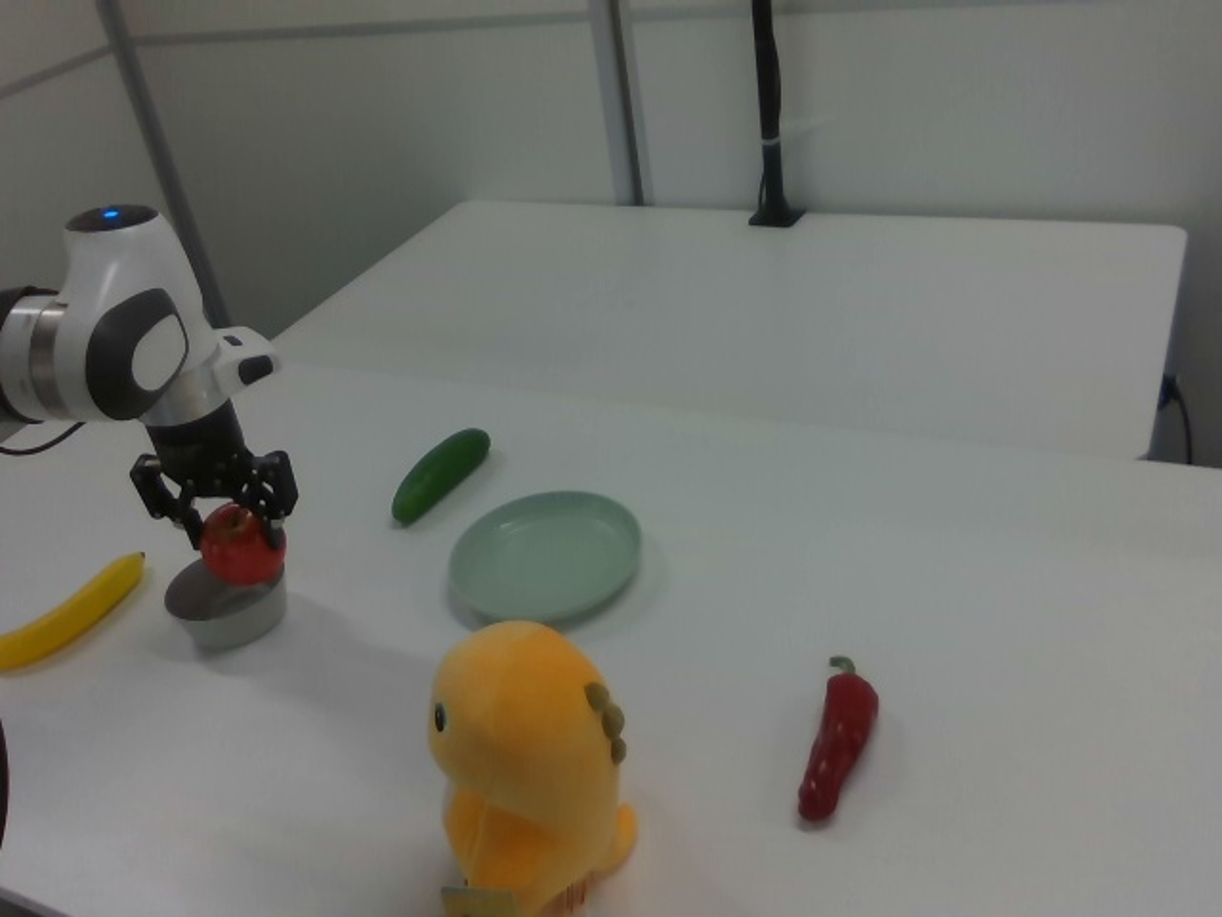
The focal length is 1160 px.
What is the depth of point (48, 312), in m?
0.86
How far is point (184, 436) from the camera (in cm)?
100.4
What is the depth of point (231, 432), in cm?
103.7
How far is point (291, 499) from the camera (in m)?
1.09
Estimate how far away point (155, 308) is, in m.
0.89
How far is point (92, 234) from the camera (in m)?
0.88
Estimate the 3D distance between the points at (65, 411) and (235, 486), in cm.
21.4
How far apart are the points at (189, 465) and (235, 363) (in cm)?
10.1
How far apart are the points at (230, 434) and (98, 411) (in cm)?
17.3
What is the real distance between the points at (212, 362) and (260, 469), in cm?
12.1
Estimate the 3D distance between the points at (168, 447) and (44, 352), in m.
0.18
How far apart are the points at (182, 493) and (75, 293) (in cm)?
25.9
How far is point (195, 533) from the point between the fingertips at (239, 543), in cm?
4.2
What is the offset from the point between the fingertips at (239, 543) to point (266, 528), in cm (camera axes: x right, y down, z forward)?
3.5, -1.7, -3.0
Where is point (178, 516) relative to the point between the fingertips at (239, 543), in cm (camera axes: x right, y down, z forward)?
-4.7, -2.8, -3.4
